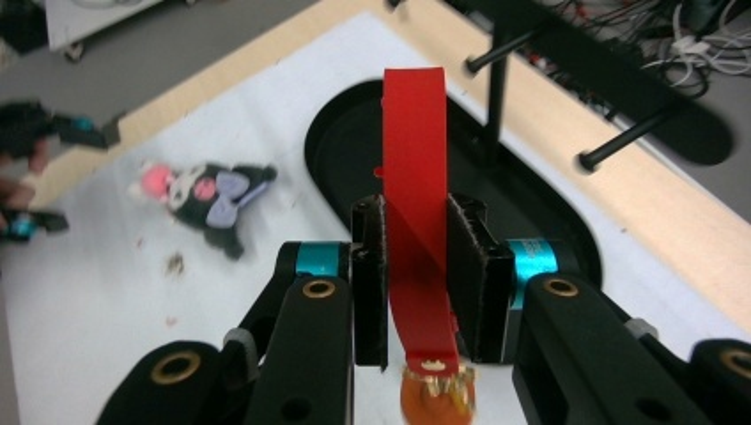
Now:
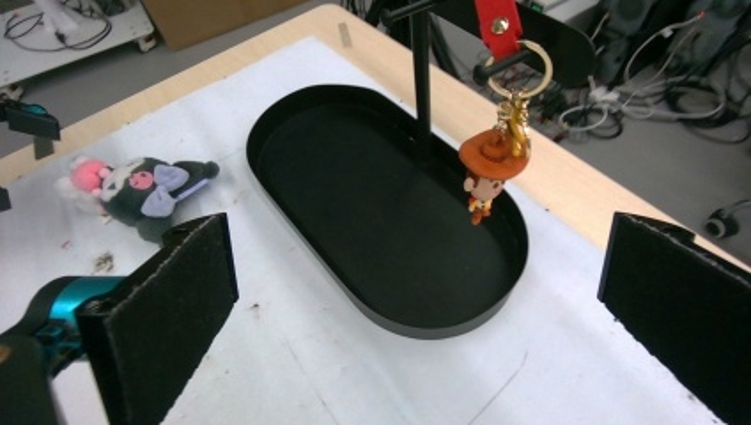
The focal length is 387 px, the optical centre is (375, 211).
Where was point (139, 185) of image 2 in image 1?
[202, 195]
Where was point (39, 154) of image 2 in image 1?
[108, 145]
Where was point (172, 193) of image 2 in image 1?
[234, 201]
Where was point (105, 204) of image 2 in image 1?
[173, 212]
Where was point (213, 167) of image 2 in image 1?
[271, 171]
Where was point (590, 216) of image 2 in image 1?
[673, 236]
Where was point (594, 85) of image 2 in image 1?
[679, 35]
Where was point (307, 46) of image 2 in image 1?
[362, 25]
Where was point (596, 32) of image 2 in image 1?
out of view
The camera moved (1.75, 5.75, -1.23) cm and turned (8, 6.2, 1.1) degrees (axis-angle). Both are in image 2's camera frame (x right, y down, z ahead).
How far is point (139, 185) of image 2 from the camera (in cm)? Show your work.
In image 1: (202, 195)
Lens distortion: small
Corrected for the turn = (202, 195) rotated by (-8, -6.2, -1.1) degrees = (148, 254)
Shift in y = 254 - 185 = 69 px
Pixels from centre = 254 - 211 = 43 px
Depth = (focal length × move down - pixels from centre × move ahead) / shift = (387 × 5.75 - 43 × (-1.23)) / 69 = (2225.25 - (-52.89)) / 69 = 2278.14 / 69 = 33.0 cm
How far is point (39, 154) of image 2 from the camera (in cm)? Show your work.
In image 1: (108, 145)
Lens distortion: small
Corrected for the turn = (108, 145) rotated by (-8, -6.2, -1.1) degrees = (44, 202)
Shift in y = 202 - 154 = 48 px
Pixels from centre = 202 - 211 = -9 px
Depth = (focal length × move down - pixels from centre × move ahead) / shift = (387 × 5.75 - (-9) × (-1.23)) / 48 = (2225.25 - 11.07) / 48 = 2214.18 / 48 = 46.1 cm
